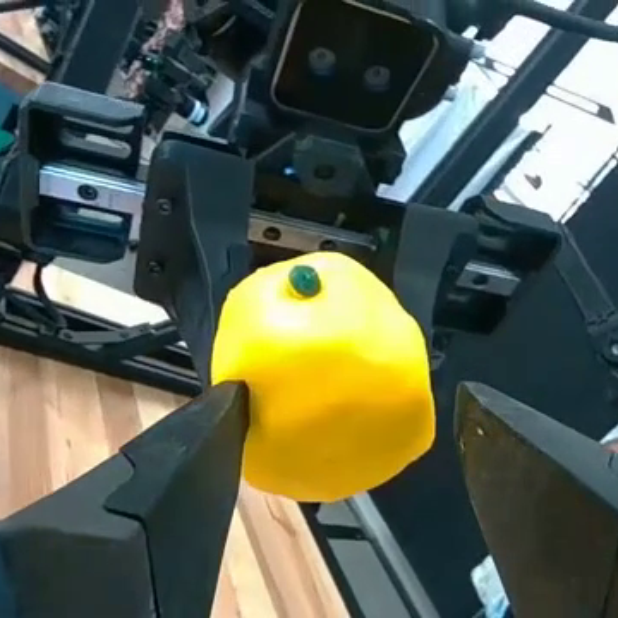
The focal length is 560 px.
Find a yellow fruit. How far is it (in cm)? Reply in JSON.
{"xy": [321, 342], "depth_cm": 10.5}
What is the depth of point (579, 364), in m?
1.710
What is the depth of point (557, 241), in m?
0.200
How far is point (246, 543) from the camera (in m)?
0.516
